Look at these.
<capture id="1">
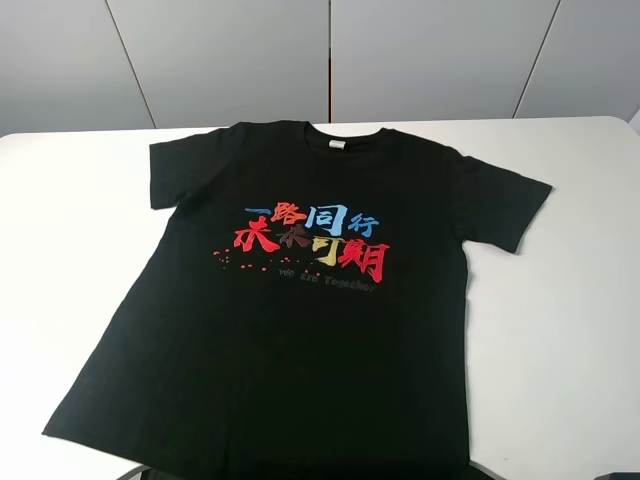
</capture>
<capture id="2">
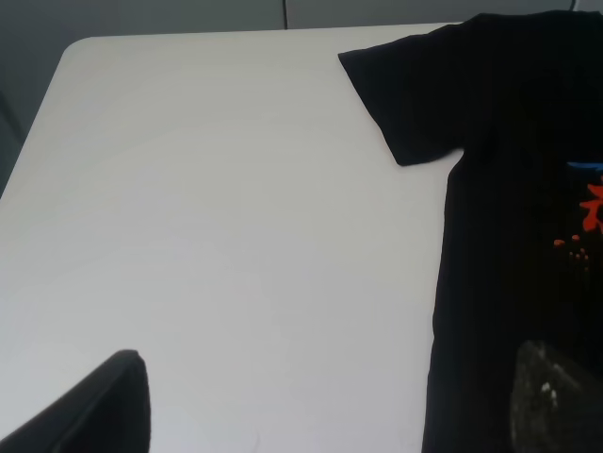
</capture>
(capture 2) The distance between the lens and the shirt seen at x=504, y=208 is 469 millimetres.
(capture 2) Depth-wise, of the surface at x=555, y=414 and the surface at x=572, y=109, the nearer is the surface at x=555, y=414.
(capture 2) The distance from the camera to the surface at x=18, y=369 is 414 millimetres.
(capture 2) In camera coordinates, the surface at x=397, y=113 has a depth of 568 millimetres.
